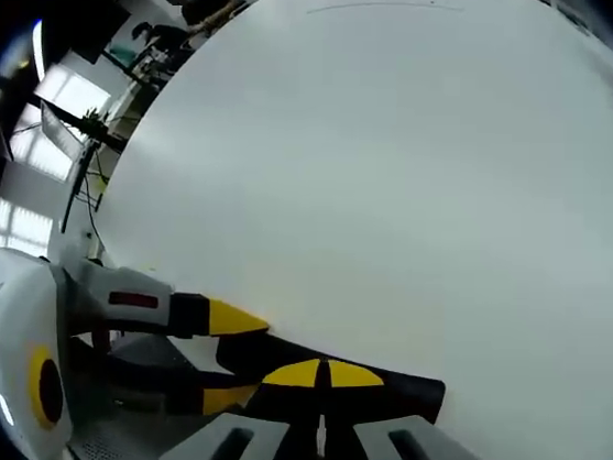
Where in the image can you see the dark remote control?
[408,389]

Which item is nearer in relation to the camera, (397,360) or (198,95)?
(397,360)

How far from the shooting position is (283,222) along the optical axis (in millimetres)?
169

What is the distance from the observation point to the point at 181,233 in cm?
22.0

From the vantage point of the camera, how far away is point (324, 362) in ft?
0.31

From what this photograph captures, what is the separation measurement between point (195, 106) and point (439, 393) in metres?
0.45

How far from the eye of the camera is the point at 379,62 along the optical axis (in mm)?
185

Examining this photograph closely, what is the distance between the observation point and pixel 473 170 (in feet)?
0.40

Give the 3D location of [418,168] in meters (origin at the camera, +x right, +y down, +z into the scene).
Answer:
(0.074, -0.042, 0.139)

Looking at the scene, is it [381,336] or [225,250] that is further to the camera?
[225,250]

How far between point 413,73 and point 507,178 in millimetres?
130

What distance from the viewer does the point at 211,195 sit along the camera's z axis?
215 millimetres

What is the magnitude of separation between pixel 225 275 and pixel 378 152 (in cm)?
15.1

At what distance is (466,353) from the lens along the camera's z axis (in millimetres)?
94

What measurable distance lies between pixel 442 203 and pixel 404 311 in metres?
0.07

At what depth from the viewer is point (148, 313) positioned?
89 millimetres

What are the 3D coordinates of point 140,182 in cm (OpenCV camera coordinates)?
(-28.9, -8.9, 32.4)

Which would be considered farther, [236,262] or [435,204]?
[236,262]
